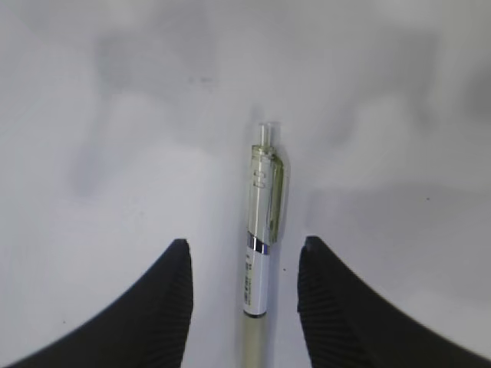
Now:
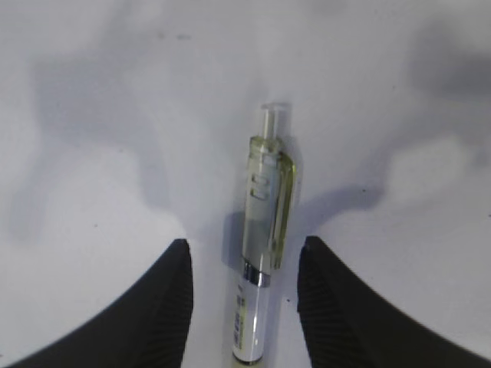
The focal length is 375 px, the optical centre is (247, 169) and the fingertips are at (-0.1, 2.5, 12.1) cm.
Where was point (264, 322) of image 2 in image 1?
[267, 283]
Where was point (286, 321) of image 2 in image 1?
[283, 287]
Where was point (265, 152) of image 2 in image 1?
[263, 154]
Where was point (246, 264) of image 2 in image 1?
[252, 237]
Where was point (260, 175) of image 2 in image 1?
[259, 170]
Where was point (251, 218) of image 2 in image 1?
[254, 202]
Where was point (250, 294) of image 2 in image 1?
[255, 259]
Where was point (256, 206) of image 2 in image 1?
[257, 193]
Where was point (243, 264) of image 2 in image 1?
[249, 238]
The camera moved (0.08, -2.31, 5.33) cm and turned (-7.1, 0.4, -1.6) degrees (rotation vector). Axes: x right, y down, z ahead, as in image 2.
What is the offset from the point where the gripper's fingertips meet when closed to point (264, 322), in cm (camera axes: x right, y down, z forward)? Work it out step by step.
In image 1: (267, 283)
Lens distortion: small
Without the rotation = (267, 283) rotated by (7.1, -0.4, 1.6) degrees = (261, 234)
Parallax in y = 234 - 322 = -88 px
Pixels from centre = 234 - 169 = 65 px
Depth = (focal length * move down - pixels from centre * move ahead) / parallax = (375 * (-2.31) - 65 * 5.33) / (-88) = (-866.25 - 346.45) / (-88) = -1212.7 / (-88) = 13.8 cm
Right of the camera = (x - centre x) * depth / focal length = (264 - 247) * 13.8 / 375 = 0.6 cm
Down from the camera = (y - centre y) * depth / focal length = (322 - 169) * 13.8 / 375 = 5.6 cm
From the fingertips = (right, down, depth) - fingertips = (0.6, 5.6, 13.8) - (-0.1, 2.5, 12.1) = (0.7, 3.1, 1.7) cm
Is that point where the fingertips would close? no
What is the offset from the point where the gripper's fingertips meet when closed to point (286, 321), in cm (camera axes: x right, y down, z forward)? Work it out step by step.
In image 1: (283, 287)
Lens distortion: small
Without the rotation = (283, 287) rotated by (7.1, -0.4, 1.6) degrees = (277, 238)
Parallax in y = 238 - 321 = -83 px
Pixels from centre = 238 - 169 = 69 px
Depth = (focal length * move down - pixels from centre * move ahead) / parallax = (375 * (-2.31) - 69 * 5.33) / (-83) = (-866.25 - 367.77) / (-83) = -1234.02 / (-83) = 14.9 cm
Right of the camera = (x - centre x) * depth / focal length = (286 - 247) * 14.9 / 375 = 1.5 cm
Down from the camera = (y - centre y) * depth / focal length = (321 - 169) * 14.9 / 375 = 6.0 cm
From the fingertips = (right, down, depth) - fingertips = (1.5, 6.0, 14.9) - (-0.1, 2.5, 12.1) = (1.6, 3.5, 2.8) cm
Is that point where the fingertips would close? no
